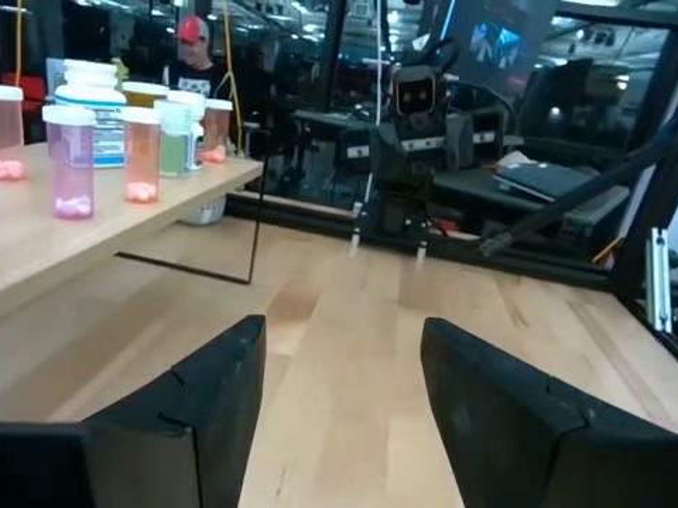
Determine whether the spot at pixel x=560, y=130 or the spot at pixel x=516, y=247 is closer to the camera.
spot at pixel x=516, y=247
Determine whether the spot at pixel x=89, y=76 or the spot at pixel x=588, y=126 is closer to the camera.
spot at pixel x=89, y=76
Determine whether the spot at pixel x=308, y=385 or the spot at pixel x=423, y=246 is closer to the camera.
spot at pixel x=308, y=385
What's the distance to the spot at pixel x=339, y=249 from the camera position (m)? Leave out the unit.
0.751
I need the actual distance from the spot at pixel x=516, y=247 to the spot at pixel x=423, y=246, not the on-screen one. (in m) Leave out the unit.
0.165
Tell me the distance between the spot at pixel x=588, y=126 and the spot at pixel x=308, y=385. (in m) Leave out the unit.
3.233
